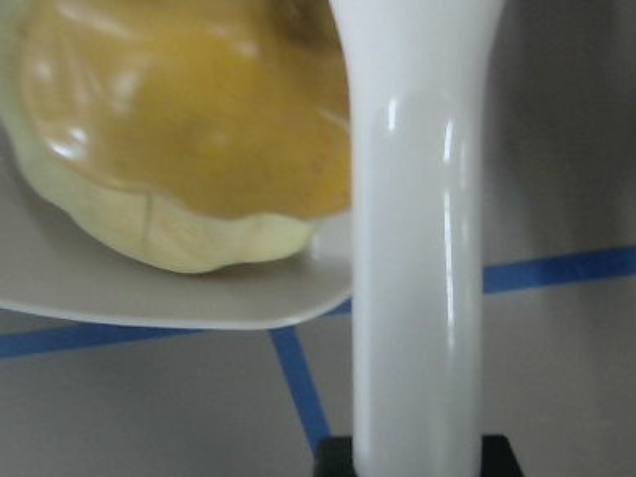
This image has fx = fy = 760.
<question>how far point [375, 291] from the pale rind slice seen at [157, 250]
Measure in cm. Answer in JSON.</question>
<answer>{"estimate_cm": 11.1}</answer>
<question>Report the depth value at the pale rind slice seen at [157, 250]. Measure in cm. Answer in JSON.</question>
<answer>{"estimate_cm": 22.3}</answer>
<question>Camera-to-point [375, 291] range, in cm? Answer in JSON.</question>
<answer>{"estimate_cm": 12.7}</answer>
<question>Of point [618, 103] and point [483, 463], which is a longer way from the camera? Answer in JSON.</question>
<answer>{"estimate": "point [618, 103]"}</answer>
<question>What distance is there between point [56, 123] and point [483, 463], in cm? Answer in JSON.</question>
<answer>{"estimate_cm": 11.9}</answer>
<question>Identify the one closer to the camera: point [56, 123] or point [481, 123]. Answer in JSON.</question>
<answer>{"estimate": "point [481, 123]"}</answer>
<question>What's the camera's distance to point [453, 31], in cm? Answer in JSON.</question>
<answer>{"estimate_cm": 11.9}</answer>
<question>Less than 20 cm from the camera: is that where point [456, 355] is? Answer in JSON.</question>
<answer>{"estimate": true}</answer>
